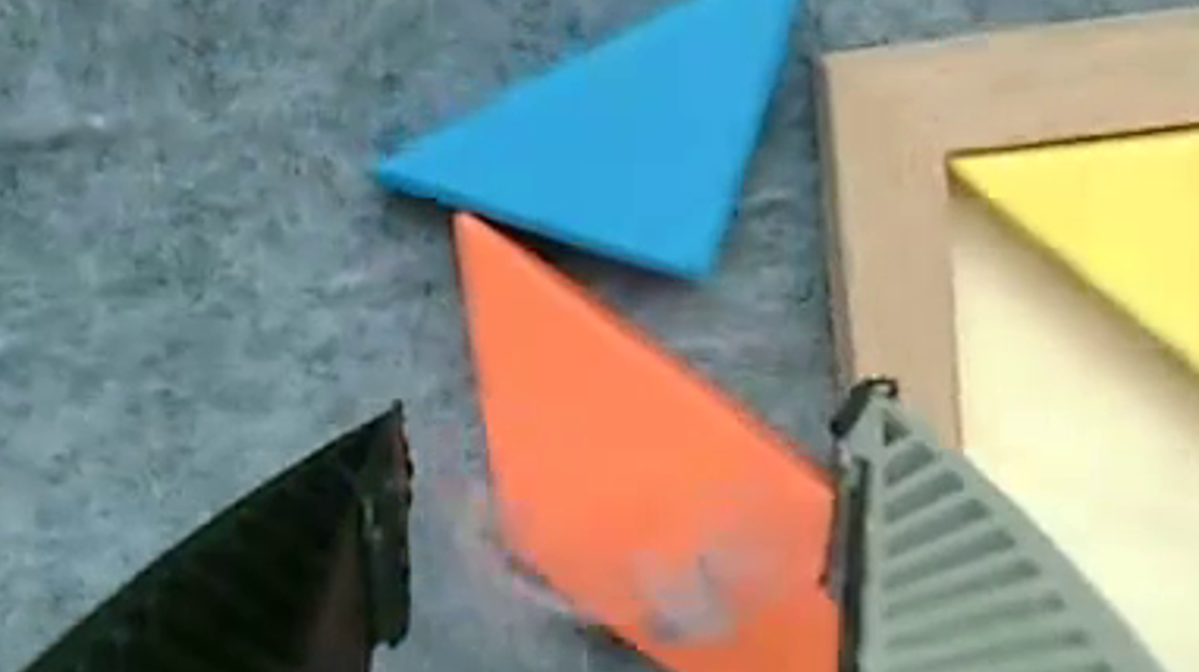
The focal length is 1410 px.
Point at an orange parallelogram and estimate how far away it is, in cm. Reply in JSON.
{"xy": [660, 516], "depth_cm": 14.0}
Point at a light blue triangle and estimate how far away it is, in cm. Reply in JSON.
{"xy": [629, 124], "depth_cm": 13.2}
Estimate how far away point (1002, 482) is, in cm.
14.4
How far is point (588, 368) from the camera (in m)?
0.137
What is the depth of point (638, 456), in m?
0.138
